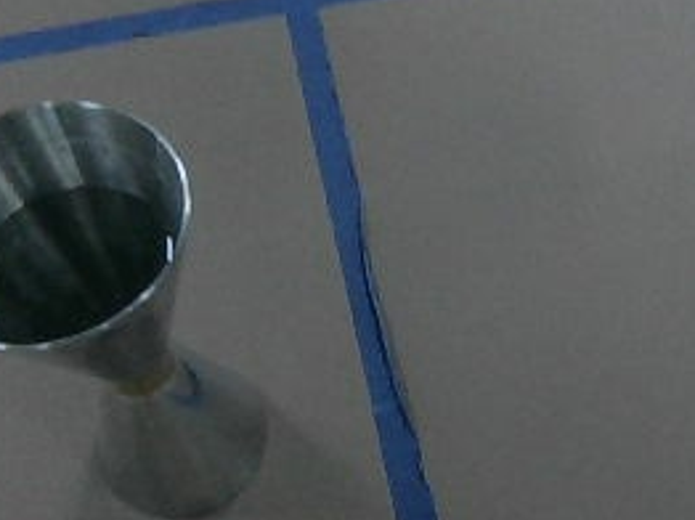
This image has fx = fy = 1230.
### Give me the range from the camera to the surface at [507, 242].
340 mm

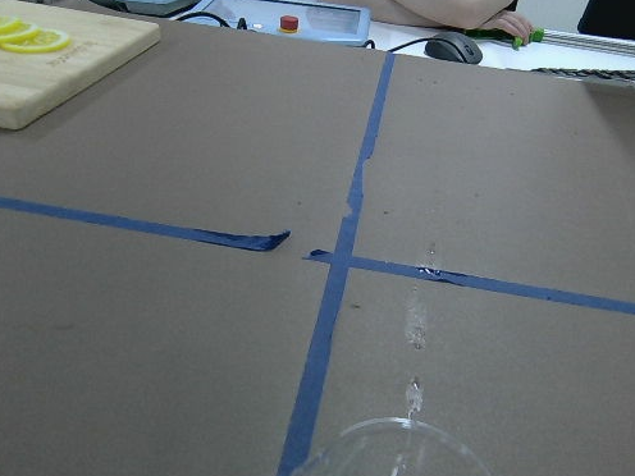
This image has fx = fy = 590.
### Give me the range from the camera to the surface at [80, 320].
270 mm

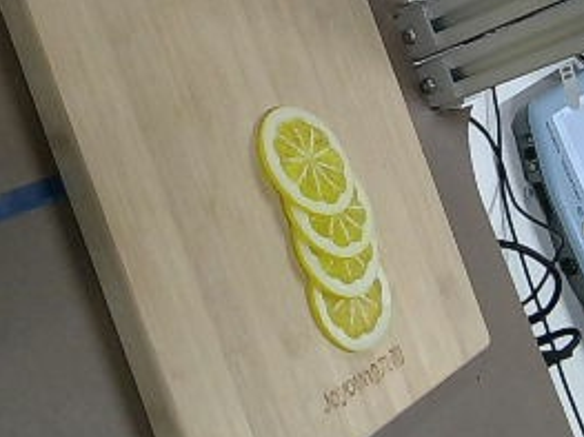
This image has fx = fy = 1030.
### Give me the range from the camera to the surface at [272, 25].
517 mm

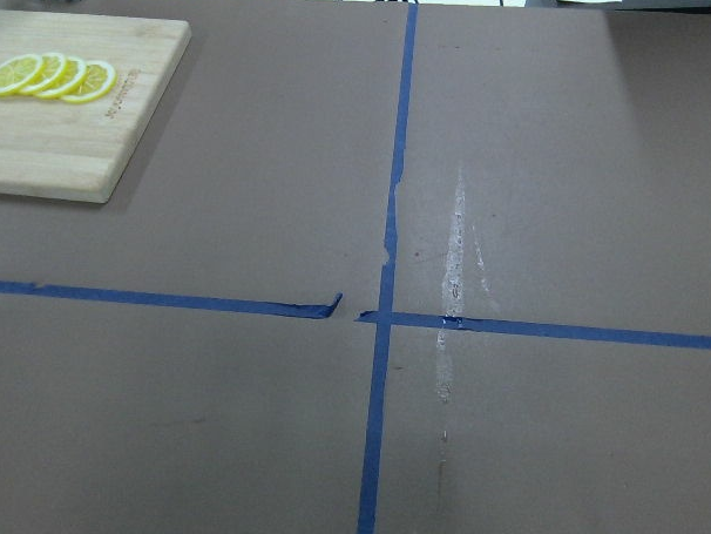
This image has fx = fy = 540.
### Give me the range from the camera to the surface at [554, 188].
454 mm

